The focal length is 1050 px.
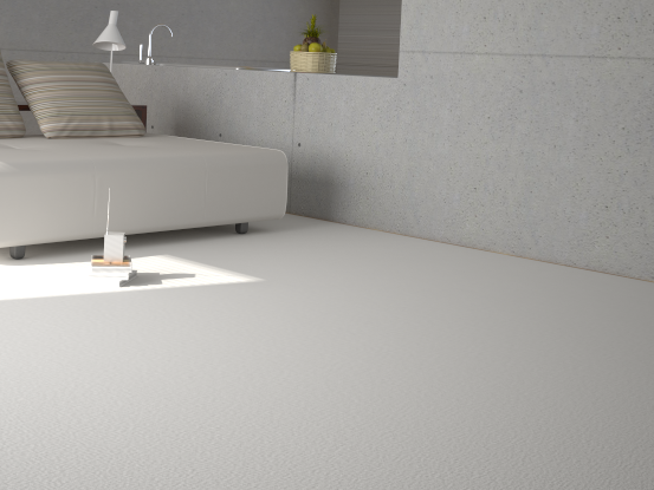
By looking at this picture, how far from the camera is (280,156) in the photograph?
6568mm

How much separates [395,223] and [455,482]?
4101 millimetres

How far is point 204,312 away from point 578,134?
8.34ft

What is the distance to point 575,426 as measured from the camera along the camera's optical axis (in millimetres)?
3305

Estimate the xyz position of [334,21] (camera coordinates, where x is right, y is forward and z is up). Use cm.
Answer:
(9, 1242, 269)

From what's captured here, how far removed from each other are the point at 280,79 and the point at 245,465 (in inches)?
194

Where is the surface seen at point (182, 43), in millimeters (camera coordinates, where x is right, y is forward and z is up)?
(-1517, 10807, 2121)

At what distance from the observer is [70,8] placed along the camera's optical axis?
9.77 metres

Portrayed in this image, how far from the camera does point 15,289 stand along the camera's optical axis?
4.73m

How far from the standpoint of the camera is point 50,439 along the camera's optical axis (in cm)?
296

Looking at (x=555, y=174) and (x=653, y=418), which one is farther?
(x=555, y=174)

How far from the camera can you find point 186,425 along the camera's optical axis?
3.13 m

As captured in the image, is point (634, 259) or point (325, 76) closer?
point (634, 259)

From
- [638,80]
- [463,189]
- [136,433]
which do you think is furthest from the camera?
[463,189]

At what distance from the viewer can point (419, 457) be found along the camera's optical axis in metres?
2.98

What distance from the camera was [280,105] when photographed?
24.5 ft

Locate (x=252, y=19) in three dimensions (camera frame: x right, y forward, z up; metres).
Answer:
(-0.83, 11.46, 2.52)

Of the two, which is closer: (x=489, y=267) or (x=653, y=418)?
(x=653, y=418)

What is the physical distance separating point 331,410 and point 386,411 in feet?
0.56

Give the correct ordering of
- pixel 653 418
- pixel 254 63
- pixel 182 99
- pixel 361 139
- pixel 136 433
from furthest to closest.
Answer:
pixel 254 63 → pixel 182 99 → pixel 361 139 → pixel 653 418 → pixel 136 433

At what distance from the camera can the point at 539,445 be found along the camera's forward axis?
3124 mm

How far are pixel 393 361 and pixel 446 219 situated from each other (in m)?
2.77

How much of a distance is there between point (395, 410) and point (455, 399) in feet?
0.81
